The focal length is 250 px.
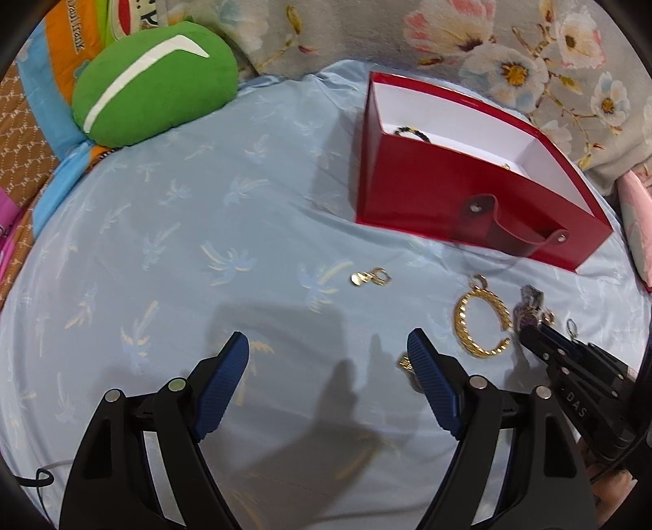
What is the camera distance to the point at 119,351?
138mm

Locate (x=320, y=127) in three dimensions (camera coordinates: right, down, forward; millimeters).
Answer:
(-8, -198, 326)

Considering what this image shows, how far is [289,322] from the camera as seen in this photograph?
0.17 meters

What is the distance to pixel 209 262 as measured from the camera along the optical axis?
19.1 centimetres

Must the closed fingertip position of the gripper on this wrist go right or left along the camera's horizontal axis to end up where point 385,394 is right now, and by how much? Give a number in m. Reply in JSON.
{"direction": "right", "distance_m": 0.038}

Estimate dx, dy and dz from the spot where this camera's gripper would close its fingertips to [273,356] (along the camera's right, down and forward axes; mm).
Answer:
(-34, 25, 23)

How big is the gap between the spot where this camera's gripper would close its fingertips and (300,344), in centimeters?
3.8

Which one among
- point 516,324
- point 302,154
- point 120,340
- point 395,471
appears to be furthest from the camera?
point 302,154

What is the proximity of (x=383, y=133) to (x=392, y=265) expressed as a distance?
0.339 ft

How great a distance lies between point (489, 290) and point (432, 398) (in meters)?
0.16

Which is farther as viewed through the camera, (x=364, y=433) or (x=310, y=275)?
(x=310, y=275)

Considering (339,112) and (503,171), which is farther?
(339,112)

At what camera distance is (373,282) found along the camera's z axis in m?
0.19

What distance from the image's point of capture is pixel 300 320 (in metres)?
0.17

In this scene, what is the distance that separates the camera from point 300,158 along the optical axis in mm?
283

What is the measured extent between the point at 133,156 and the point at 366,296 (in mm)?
412

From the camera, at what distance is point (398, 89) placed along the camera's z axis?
0.994ft

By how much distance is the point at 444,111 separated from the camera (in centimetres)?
31.5

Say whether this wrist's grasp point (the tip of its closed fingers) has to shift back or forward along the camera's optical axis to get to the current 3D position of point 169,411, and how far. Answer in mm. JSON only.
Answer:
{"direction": "back", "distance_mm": 75}

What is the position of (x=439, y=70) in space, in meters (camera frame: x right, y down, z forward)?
(0.243, -0.414, 0.375)

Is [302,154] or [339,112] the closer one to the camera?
[302,154]

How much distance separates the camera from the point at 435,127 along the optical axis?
13.52 inches

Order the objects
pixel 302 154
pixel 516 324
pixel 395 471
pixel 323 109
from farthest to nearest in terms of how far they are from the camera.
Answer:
pixel 323 109
pixel 302 154
pixel 516 324
pixel 395 471

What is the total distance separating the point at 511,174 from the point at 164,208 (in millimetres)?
328

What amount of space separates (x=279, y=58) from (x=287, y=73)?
46 millimetres

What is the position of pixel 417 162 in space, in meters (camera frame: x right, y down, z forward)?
(0.067, -0.075, 0.165)

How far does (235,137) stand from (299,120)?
3.96 inches
